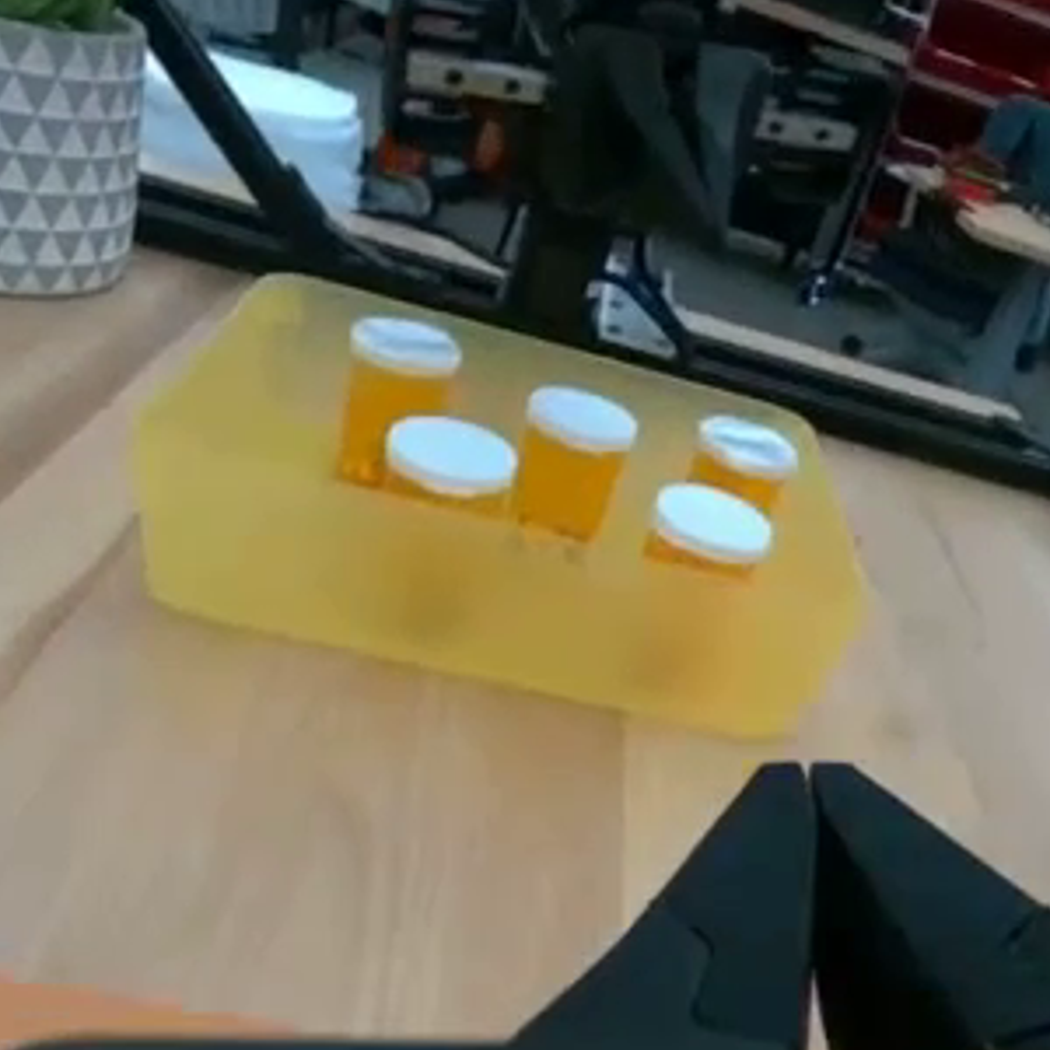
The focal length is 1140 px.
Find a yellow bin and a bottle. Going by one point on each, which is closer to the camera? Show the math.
Yellow bin: at (285, 551), depth ≈ 36.6 cm
Bottle: at (400, 348), depth ≈ 45.7 cm
Depths: 36.6 < 45.7
Closer: yellow bin
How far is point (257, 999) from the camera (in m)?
0.270
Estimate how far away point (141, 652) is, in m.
0.360
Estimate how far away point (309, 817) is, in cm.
32.4
